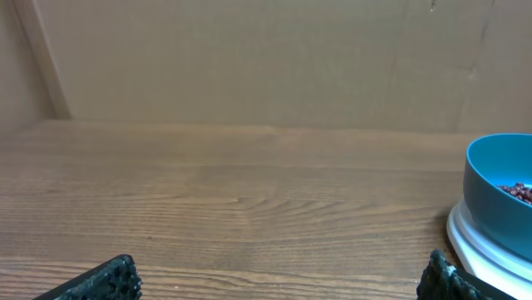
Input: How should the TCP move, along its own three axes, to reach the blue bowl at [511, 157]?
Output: right: 26.7 centimeters / down: 7.2 centimeters / forward: 24.7 centimeters
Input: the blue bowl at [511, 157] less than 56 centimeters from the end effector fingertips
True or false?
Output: true
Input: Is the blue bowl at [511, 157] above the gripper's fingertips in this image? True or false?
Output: true
